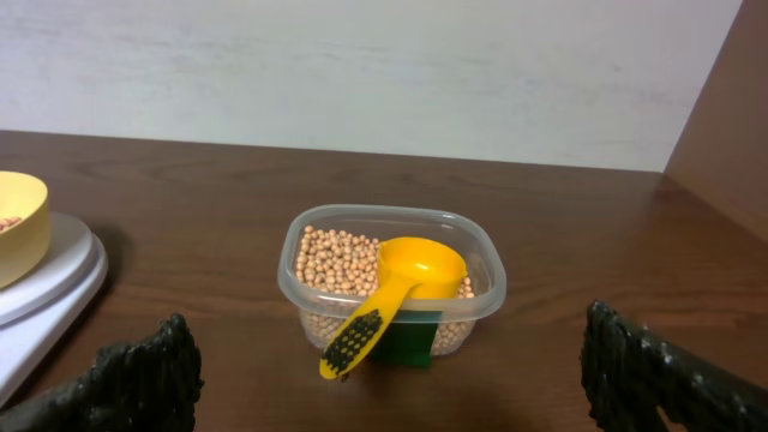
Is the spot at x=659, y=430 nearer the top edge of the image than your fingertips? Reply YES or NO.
NO
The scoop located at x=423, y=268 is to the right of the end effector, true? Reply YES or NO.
YES
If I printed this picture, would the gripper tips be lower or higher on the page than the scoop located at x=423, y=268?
lower
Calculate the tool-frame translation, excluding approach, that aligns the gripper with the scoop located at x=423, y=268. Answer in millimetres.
31 millimetres right; 88 millimetres down
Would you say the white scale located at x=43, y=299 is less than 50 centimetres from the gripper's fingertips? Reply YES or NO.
YES
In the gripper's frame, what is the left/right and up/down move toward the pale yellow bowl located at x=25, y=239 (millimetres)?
240 millimetres left; 52 millimetres down
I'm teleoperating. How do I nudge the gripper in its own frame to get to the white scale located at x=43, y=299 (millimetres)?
235 millimetres left; 94 millimetres down; 146 millimetres forward
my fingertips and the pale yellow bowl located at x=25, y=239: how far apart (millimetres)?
roughly 290 millimetres
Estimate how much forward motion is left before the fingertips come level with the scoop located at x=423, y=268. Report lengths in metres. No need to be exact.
roughly 0.18 metres
